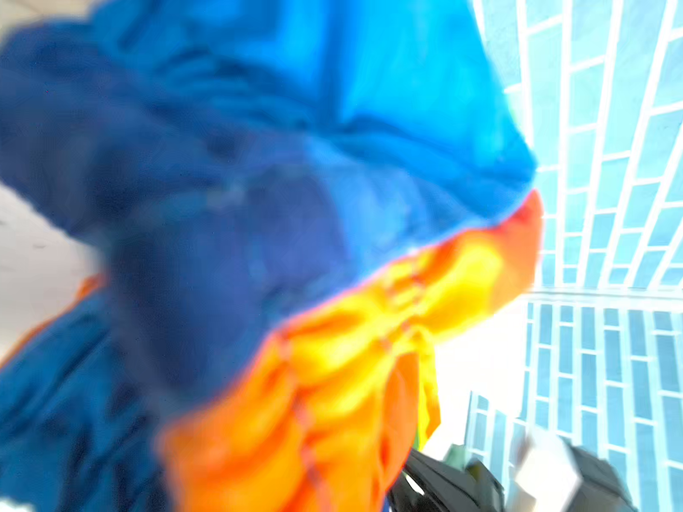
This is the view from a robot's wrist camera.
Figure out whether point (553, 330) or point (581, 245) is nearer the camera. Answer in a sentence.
Point (581, 245) is closer.
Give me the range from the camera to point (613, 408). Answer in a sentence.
I'd estimate 25.2 in.
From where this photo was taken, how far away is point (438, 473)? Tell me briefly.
8.1 in or so.
